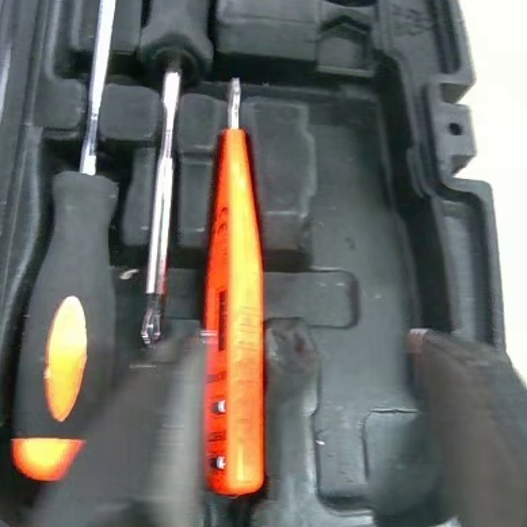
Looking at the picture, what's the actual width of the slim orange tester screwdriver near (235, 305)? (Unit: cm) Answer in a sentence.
From the image, the width of the slim orange tester screwdriver near (235, 305) is estimated at 1.7 cm.
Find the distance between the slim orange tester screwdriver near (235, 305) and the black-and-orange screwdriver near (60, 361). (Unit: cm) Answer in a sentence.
The actual distance between the slim orange tester screwdriver near (235, 305) and the black-and-orange screwdriver near (60, 361) is close to 4.7 cm.
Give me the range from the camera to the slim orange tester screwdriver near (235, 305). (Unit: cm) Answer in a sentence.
From where the picture was taken, the slim orange tester screwdriver near (235, 305) is about 14.8 cm away.
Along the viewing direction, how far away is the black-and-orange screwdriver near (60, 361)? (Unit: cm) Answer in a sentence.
The z-distance from the camera to the black-and-orange screwdriver near (60, 361) is 13.5 cm.
